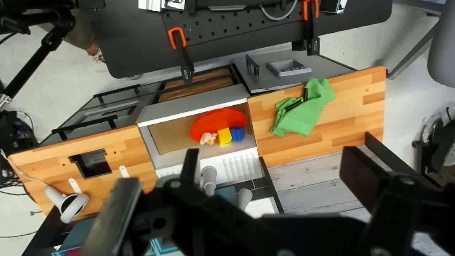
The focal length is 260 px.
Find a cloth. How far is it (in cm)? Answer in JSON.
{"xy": [302, 114], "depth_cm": 72.7}
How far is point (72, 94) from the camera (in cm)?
128.6
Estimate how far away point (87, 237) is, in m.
0.084
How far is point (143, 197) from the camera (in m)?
0.110
